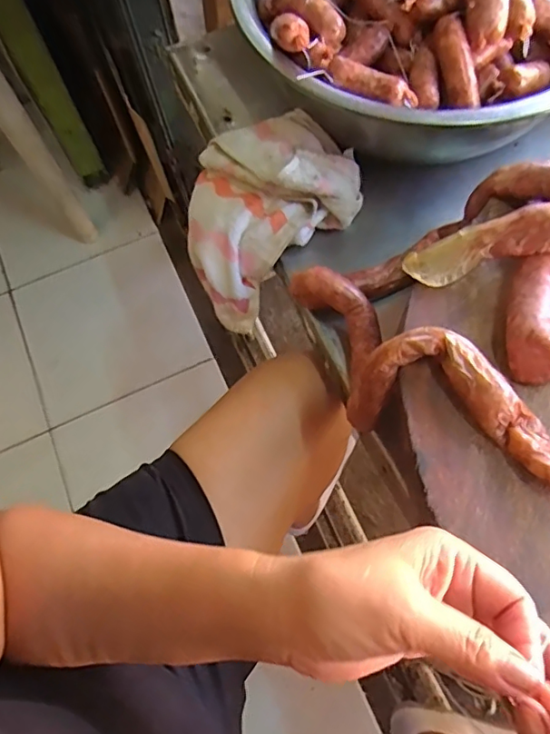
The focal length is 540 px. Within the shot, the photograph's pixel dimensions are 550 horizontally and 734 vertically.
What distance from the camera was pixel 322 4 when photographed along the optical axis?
0.470 m

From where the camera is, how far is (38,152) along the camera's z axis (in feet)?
4.098

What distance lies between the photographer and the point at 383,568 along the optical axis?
23.8 centimetres

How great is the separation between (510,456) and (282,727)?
2.941 feet

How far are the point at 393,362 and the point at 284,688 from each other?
0.904 metres

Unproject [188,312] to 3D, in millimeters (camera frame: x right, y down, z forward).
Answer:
(-209, -132, 1293)

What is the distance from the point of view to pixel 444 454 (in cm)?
35.6

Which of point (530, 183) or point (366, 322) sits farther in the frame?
point (366, 322)

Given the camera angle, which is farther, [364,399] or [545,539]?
[364,399]

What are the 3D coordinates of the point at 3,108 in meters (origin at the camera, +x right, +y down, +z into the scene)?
(-0.572, -0.544, 1.129)

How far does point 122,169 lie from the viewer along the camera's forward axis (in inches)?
51.55

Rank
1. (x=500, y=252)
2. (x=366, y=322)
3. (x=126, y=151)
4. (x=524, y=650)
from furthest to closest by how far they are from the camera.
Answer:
(x=126, y=151)
(x=366, y=322)
(x=500, y=252)
(x=524, y=650)

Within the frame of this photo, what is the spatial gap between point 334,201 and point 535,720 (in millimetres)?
416

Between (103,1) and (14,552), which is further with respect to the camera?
(103,1)

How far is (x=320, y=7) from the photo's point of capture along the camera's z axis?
470 millimetres

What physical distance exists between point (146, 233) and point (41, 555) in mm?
1215

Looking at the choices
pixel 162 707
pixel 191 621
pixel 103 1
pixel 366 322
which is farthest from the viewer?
pixel 103 1

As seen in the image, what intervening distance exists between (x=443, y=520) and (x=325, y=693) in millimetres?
837

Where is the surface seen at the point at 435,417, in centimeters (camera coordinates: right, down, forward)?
(10.9, 3.4, 36.4)

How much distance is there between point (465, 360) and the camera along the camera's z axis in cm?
35.8

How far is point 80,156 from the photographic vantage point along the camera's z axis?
4.184ft

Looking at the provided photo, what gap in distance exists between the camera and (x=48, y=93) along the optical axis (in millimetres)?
1170

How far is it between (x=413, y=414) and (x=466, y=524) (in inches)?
3.03
